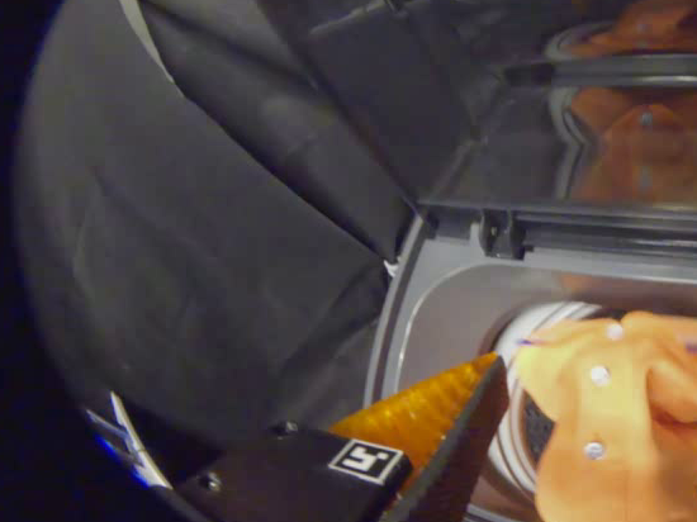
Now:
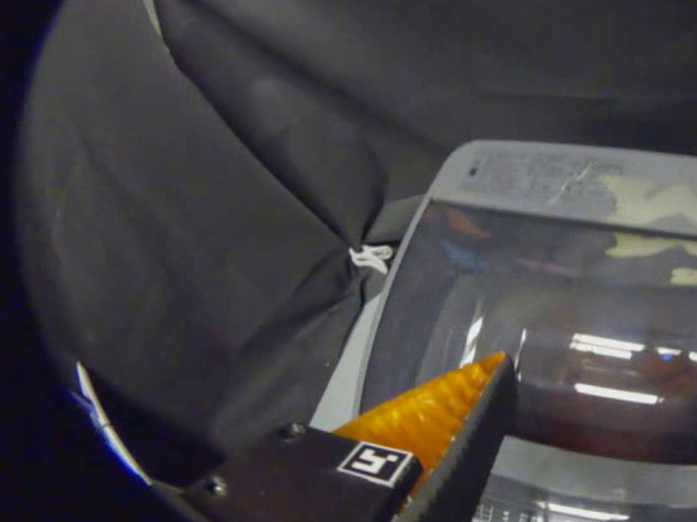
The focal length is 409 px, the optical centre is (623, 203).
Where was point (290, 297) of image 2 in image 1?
[327, 315]
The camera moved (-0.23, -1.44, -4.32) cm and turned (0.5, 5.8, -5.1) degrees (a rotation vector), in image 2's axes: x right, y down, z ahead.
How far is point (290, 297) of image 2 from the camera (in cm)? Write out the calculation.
Same point in image 1: (327, 315)
Lens distortion: too large to triangulate
Depth by eye: about 77.6 cm
